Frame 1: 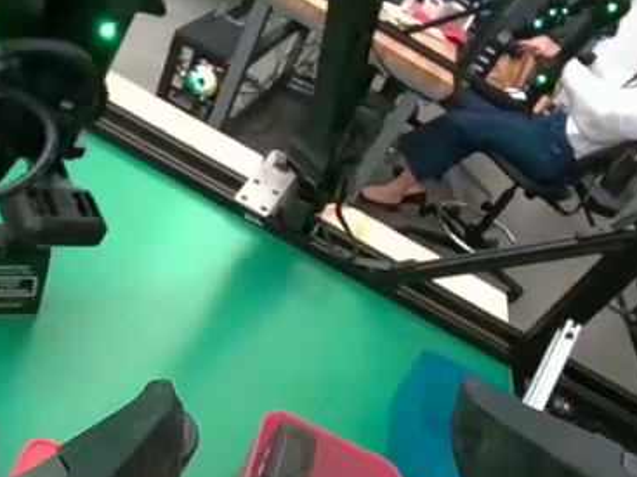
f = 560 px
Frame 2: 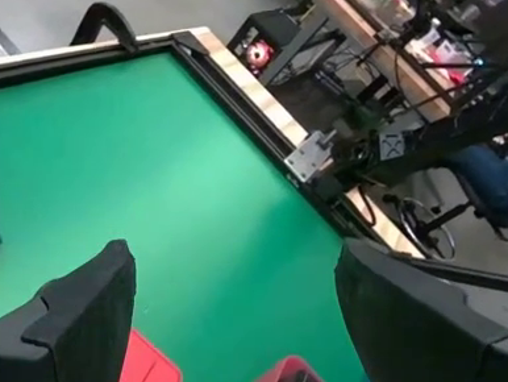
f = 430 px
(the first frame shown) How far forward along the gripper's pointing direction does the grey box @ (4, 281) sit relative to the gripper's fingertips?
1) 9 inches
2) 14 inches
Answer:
2
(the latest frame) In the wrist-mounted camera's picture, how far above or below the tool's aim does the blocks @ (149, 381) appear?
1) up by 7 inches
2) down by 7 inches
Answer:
2
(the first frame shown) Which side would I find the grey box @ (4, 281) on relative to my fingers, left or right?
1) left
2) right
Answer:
1
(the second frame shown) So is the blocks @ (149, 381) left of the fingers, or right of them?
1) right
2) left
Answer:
2
